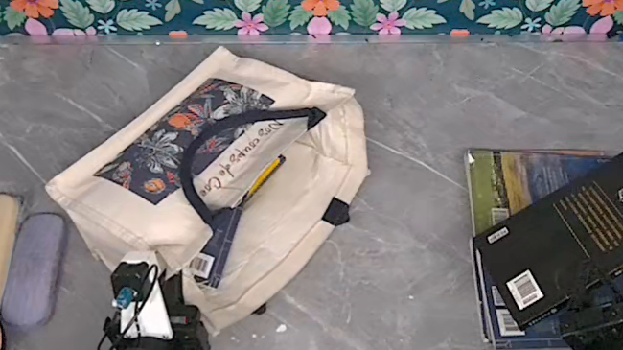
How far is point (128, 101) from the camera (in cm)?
114.7
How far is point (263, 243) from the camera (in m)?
0.965
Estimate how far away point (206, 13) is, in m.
1.221
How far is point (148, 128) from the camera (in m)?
0.978
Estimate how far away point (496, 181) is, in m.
0.999
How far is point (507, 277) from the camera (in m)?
0.795
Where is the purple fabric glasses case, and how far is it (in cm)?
(38, 244), 94.7 cm
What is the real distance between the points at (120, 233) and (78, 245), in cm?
18.5
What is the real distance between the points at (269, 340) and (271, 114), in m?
0.291
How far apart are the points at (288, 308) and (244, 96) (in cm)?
29.1
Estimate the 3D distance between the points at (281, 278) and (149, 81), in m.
0.419
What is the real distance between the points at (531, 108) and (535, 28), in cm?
20.1
